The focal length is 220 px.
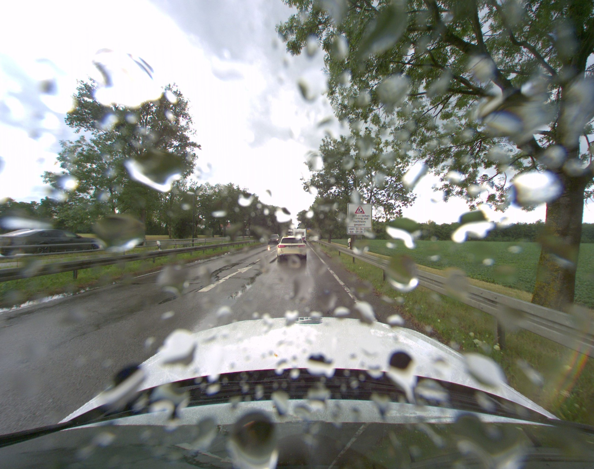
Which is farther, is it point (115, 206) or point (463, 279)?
point (115, 206)

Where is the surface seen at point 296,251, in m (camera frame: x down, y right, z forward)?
(1.08, -0.29, 12.96)

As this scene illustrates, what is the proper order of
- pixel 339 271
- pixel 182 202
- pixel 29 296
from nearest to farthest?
pixel 29 296 < pixel 339 271 < pixel 182 202

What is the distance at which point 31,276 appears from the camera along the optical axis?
5.98 meters

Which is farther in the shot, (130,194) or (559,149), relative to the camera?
(130,194)

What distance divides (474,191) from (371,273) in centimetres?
710

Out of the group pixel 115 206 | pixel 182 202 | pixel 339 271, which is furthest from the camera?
pixel 182 202

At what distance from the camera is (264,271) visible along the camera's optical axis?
9336 mm

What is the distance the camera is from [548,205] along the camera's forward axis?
5.16 meters

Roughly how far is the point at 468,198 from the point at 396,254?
1982cm

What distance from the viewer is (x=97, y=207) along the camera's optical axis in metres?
24.8

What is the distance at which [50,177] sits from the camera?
2339 cm

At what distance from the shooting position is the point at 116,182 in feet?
84.6

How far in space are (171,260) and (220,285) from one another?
7.50 m

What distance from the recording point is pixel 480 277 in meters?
14.2

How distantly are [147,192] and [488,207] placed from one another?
3422cm

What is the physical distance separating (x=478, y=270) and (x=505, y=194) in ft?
31.3

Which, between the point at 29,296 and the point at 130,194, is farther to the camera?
the point at 130,194

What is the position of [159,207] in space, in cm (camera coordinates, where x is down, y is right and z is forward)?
(-417, -2333, 3656)

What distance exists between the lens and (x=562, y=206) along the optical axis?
16.3ft

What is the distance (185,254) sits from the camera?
16752mm

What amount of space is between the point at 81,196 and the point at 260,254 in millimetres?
22681

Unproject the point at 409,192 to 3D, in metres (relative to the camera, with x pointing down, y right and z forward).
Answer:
(-3.84, 10.43, 21.48)
